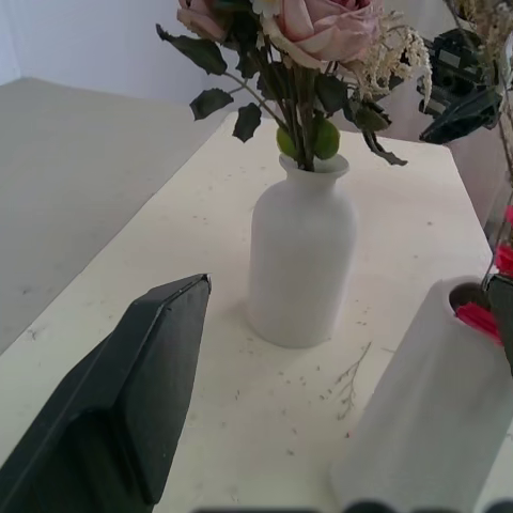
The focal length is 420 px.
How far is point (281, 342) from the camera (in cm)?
31.6
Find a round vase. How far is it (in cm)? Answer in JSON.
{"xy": [304, 227], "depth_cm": 26.5}
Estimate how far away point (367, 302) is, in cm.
37.3
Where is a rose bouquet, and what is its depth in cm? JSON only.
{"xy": [323, 58], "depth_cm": 18.3}
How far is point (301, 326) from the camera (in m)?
0.308
